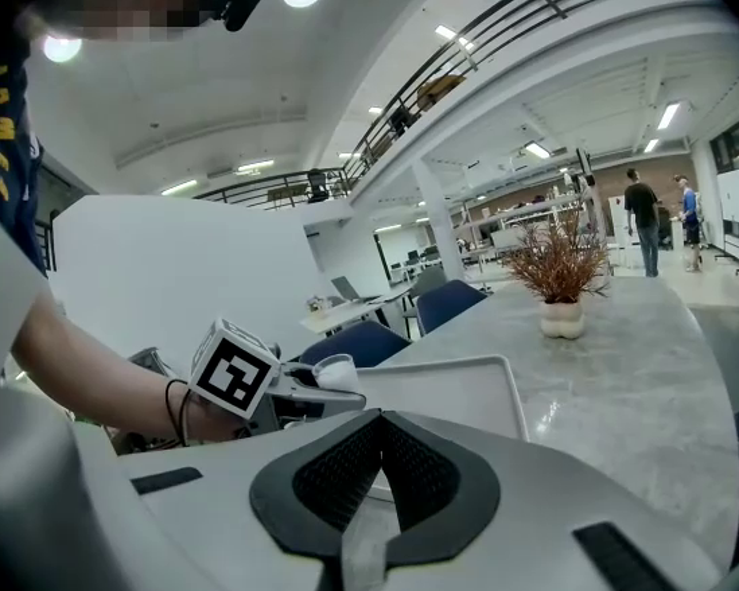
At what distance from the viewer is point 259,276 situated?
105.82 inches

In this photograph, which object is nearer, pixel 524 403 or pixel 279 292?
pixel 524 403

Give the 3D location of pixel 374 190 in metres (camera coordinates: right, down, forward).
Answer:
(0.094, -2.158, 3.946)

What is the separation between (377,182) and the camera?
378.3cm

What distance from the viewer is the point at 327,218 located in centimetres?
444.0

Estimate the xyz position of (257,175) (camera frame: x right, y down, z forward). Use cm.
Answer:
(-386.4, -415.6, 608.2)

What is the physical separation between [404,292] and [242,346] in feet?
4.311

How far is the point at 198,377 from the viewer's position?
5.61 inches

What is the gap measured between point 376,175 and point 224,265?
9.977 ft

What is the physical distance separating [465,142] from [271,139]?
5603mm

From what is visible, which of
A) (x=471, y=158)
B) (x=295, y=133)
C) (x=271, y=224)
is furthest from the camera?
(x=295, y=133)

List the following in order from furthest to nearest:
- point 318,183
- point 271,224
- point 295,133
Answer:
point 295,133 → point 318,183 → point 271,224

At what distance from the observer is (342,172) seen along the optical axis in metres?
4.854

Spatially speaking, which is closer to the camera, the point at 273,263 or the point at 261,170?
the point at 273,263

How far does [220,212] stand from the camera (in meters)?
2.420

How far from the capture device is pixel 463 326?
22.53 inches

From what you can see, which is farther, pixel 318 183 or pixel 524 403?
pixel 318 183

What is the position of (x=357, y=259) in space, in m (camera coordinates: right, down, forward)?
(-0.346, -1.031, 5.722)

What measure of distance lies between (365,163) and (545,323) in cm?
496.8

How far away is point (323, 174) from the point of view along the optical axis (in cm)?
468.0

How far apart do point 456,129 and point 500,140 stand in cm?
159.1

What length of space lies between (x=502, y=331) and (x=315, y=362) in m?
0.531

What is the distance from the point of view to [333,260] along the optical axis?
17.584 feet
